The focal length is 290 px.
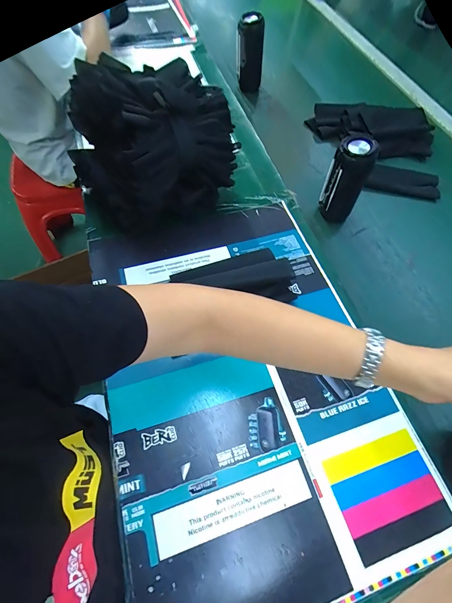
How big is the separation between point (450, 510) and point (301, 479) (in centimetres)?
17.4

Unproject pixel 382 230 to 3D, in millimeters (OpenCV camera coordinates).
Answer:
(299, -136, 554)

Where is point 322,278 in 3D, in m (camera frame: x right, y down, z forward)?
(0.164, -0.039, 0.490)

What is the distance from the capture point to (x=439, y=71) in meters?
1.041

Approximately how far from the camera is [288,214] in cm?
54.4

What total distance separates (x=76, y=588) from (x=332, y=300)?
0.437 m

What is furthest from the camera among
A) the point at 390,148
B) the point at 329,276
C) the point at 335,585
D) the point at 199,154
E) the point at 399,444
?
the point at 390,148

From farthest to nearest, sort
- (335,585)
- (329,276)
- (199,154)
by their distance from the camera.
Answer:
(329,276) → (199,154) → (335,585)

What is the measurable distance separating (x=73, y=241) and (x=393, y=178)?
3.556 feet

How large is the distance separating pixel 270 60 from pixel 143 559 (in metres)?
1.104

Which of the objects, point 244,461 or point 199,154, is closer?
point 244,461

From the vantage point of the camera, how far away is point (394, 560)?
319mm

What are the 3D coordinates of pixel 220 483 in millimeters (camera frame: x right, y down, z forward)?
(-7, 216, 346)

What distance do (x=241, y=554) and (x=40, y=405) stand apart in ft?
0.933

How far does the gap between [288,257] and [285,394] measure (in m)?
0.233

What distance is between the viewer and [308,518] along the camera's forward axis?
13.18 inches

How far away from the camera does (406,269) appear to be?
0.514m

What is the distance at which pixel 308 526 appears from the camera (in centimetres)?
33.1

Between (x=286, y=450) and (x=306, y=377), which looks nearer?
(x=286, y=450)

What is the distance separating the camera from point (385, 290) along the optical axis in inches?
19.20

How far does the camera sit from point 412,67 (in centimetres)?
102.5

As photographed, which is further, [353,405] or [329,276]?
[329,276]

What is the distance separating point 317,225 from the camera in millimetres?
556
